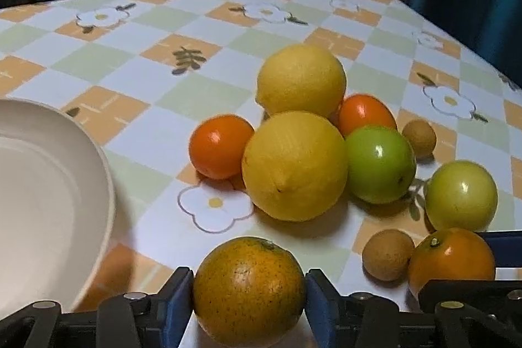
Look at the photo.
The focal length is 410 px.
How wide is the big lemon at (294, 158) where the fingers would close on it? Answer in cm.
About 5.6 cm, judging by the image.
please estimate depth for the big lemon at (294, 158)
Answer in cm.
I'd estimate 19.9 cm.
